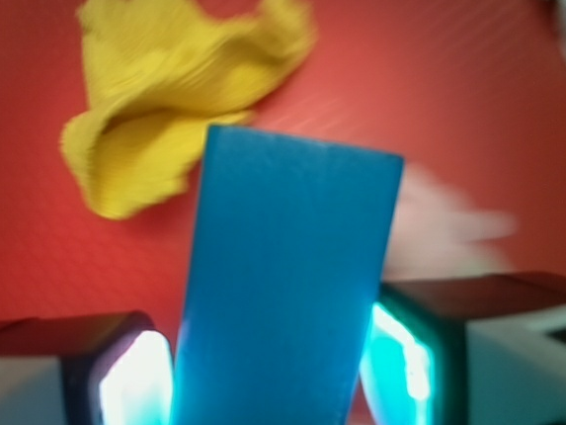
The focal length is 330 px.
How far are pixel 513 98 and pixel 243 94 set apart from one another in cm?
14.5

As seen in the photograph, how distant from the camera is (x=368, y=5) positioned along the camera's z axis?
0.552ft

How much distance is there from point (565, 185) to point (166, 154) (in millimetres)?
209

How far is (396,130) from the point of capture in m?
0.169

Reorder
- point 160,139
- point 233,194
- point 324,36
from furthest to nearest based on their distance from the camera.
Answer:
1. point 324,36
2. point 160,139
3. point 233,194

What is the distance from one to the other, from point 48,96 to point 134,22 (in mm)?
61

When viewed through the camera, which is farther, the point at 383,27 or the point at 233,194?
the point at 383,27

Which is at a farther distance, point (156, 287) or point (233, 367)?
point (156, 287)

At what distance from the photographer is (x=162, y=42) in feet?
0.498

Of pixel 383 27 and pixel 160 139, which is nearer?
pixel 160 139

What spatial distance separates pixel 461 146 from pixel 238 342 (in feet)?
0.514

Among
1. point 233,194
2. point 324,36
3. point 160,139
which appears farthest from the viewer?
point 324,36

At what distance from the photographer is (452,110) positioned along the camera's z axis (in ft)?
0.560

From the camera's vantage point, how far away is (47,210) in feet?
0.521

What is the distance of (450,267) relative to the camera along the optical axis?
0.151m

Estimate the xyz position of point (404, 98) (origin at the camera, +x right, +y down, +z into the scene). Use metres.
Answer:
(0.063, -0.059, 0.169)

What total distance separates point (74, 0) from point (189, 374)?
0.198 meters

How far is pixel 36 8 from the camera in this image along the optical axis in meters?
0.159

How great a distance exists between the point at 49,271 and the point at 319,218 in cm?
16.0

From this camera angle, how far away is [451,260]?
5.94 inches

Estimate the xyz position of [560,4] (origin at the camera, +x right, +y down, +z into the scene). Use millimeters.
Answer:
(160, -119, 168)

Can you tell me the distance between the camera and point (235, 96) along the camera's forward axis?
0.141 meters

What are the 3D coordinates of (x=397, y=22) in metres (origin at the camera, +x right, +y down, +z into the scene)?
(0.060, -0.100, 0.169)
